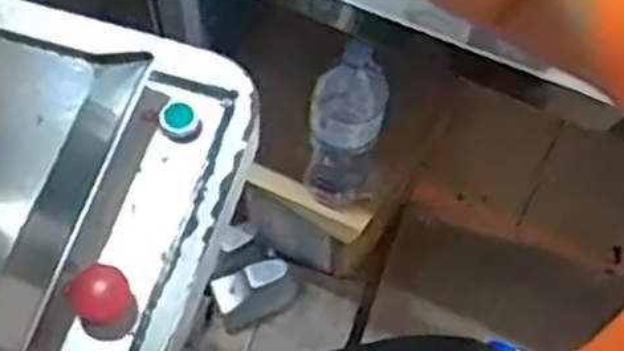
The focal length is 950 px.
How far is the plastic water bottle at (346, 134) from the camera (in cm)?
121.9
